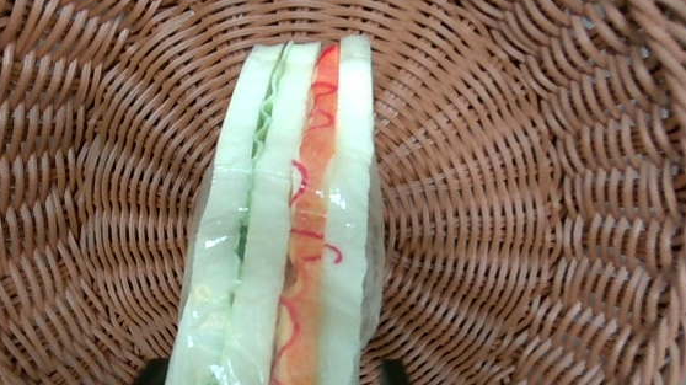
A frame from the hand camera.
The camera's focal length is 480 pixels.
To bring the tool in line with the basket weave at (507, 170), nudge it right.
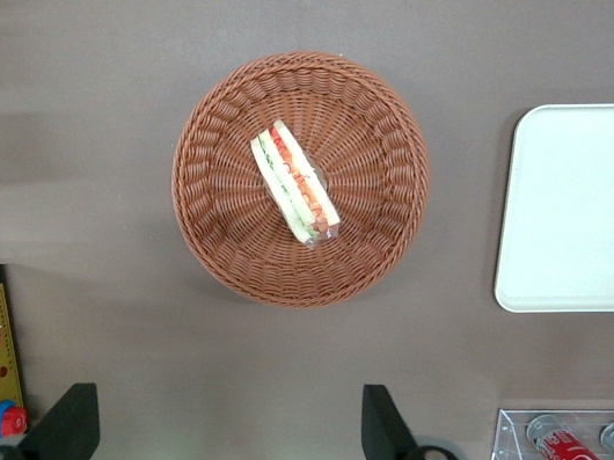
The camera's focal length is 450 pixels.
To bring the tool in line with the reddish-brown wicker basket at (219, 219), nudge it left.
